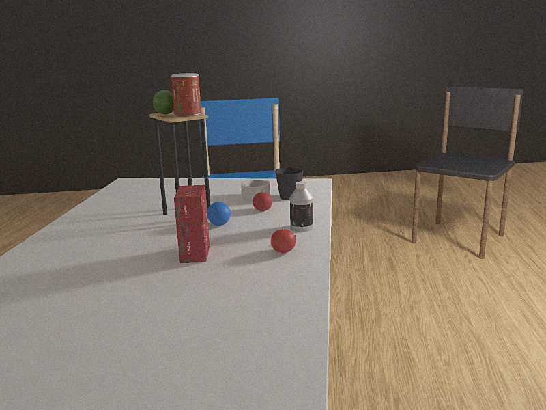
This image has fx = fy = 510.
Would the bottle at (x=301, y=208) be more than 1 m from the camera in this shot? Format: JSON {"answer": true}
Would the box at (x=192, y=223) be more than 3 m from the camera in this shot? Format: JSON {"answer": false}
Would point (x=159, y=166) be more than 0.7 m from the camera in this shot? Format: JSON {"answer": true}
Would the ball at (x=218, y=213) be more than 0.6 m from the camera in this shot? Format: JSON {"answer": true}
